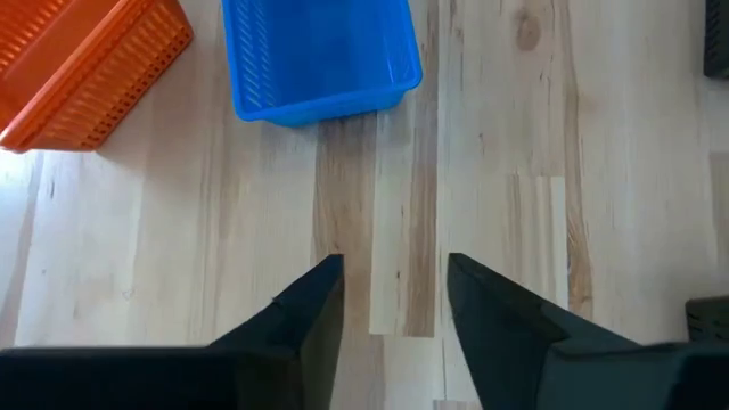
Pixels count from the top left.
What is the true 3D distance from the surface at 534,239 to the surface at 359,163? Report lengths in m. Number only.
0.13
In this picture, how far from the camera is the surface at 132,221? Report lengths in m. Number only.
0.28
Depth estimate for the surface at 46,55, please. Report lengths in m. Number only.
0.30
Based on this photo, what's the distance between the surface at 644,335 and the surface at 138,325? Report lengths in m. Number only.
0.35
